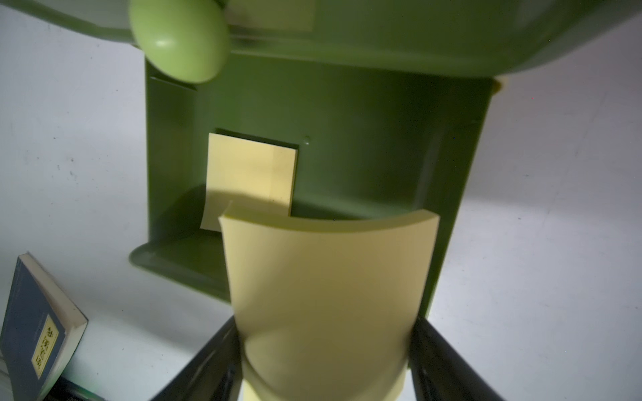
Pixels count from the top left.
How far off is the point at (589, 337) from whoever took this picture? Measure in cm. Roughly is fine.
I'd estimate 14 cm.

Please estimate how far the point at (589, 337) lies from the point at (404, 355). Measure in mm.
Around 154 mm.

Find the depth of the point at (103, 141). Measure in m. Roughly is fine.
The point at (103, 141) sits about 0.23 m away.

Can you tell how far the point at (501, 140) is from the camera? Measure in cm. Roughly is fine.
Close to 14 cm.

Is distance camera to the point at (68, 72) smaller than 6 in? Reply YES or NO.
NO

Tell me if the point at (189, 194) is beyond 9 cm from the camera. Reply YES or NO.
YES

